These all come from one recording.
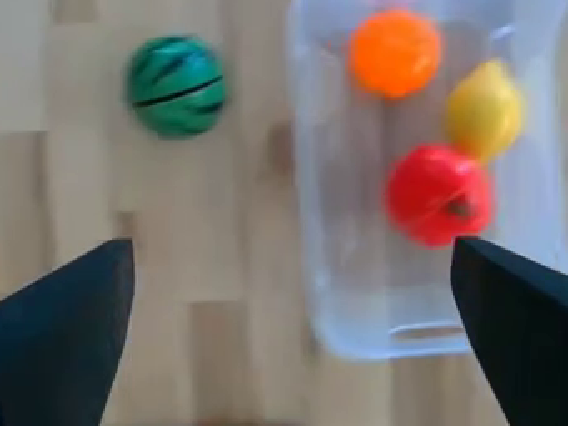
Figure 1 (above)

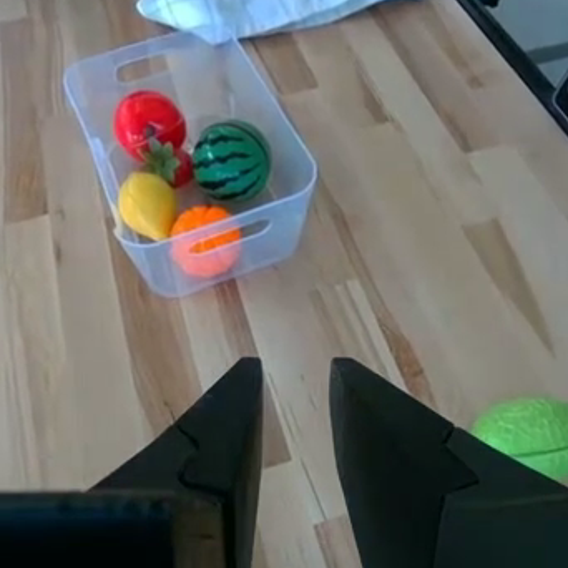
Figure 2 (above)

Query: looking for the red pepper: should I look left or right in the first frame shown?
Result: Right.
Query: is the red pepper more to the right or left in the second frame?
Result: Left.
